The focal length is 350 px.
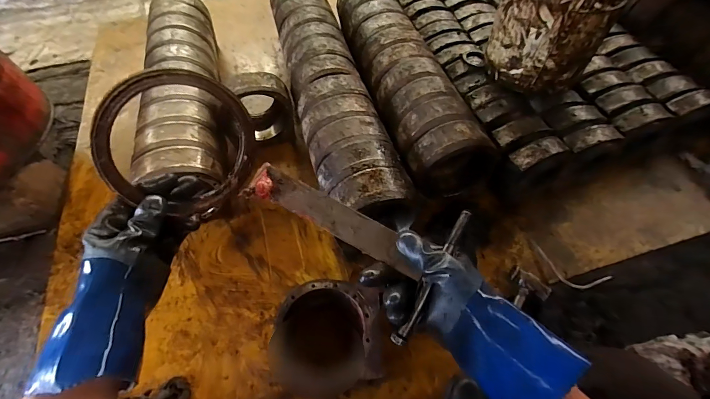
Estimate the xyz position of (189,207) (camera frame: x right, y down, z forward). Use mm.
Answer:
(-193, 10, 402)

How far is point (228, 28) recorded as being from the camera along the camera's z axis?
5.142ft

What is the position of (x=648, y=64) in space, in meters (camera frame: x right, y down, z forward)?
(0.868, -0.400, 1.030)

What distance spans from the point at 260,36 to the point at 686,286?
1.727m

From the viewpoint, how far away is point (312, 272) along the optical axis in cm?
93.1

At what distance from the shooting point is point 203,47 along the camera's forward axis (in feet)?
3.787

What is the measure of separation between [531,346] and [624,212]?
92.5cm

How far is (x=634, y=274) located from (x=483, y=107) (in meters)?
0.585

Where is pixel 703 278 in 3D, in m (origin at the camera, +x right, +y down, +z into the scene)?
(0.873, 0.198, 0.865)

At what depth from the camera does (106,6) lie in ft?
5.729

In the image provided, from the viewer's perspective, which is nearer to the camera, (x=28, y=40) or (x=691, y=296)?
(x=691, y=296)

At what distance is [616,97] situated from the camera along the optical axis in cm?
97.7

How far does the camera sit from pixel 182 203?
0.394 metres

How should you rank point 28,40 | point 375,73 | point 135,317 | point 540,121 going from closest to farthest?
1. point 135,317
2. point 540,121
3. point 375,73
4. point 28,40

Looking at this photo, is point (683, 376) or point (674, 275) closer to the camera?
point (683, 376)

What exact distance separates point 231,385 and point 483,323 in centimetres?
68.1

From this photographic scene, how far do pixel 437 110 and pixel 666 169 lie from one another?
759 mm

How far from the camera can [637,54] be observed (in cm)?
105.2

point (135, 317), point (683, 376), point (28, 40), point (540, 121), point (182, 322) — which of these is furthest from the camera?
point (28, 40)

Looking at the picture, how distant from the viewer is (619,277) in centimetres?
90.4

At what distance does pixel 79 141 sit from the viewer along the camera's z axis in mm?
1203

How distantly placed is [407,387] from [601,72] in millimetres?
1033

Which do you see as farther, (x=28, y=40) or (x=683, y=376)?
(x=28, y=40)
